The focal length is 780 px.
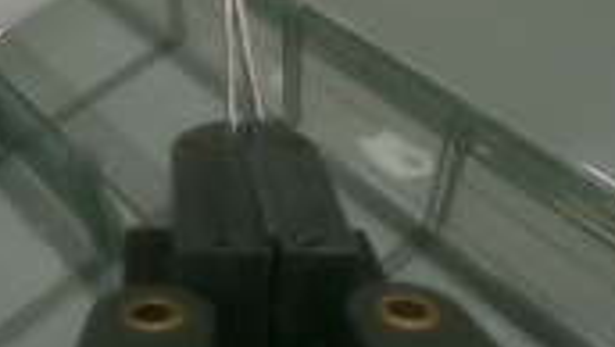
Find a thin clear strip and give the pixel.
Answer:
(234, 33)

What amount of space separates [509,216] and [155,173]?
0.088m

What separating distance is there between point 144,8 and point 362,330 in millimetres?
193

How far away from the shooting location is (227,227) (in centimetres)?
8.3

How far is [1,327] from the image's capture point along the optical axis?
177 millimetres

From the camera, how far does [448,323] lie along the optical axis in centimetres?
7.2

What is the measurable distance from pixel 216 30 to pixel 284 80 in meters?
0.034

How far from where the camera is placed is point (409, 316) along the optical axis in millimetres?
75

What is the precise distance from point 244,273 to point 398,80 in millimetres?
106

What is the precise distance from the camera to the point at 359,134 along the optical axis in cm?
20.1

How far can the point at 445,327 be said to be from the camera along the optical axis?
0.072m

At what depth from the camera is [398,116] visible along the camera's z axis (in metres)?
0.187

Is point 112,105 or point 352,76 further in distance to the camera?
point 112,105

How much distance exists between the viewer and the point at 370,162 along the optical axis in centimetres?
20.2

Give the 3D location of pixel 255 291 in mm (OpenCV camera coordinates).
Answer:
(-5, 12, 79)

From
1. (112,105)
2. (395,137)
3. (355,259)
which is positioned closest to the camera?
(355,259)

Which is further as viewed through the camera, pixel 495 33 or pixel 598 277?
pixel 495 33

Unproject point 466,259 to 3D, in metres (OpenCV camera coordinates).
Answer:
(0.035, 0.020, 0.191)
